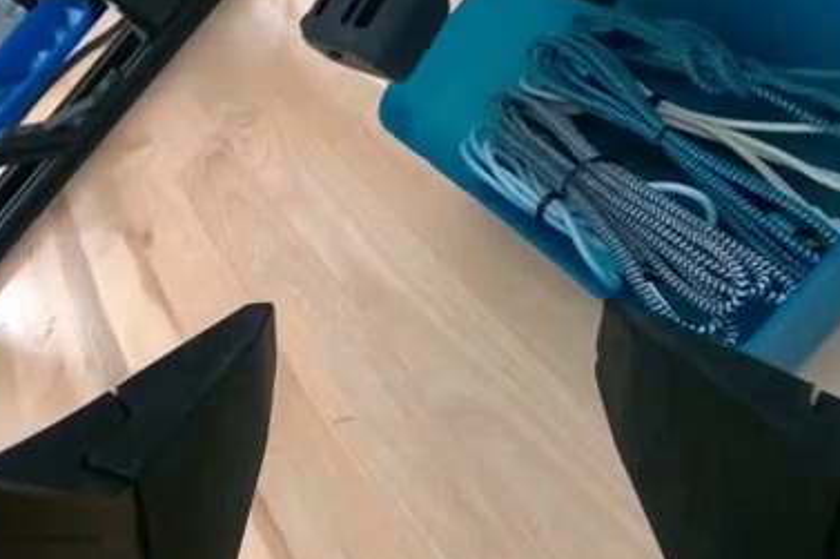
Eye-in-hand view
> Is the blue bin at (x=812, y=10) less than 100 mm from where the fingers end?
no
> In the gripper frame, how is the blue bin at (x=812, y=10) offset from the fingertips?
140 mm to the right, 33 mm up and 153 mm forward
